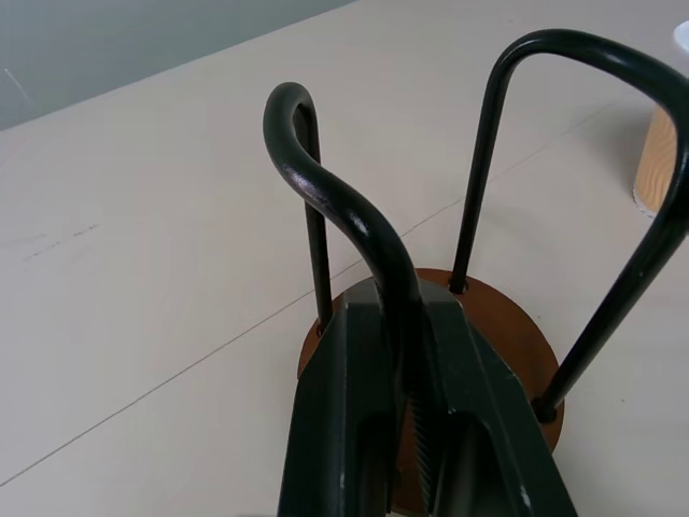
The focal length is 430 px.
Compared with the point at [631, 81], is the point at [59, 489] closer to the camera? Write 1 for yes and 0 for no.
0
So which is further, the point at [72, 222] or the point at [618, 313]?
The point at [72, 222]
What's the depth to the point at [416, 225]? [centimeters]
25.6 cm
Depth to the point at [496, 95], please. [centimeters]
11.8 cm
Depth of the point at [5, 277] from the viewer? [centimeters]
29.3 cm
The point at [631, 81] is how far from the point at [59, 489]? [centimeters]
25.4 cm
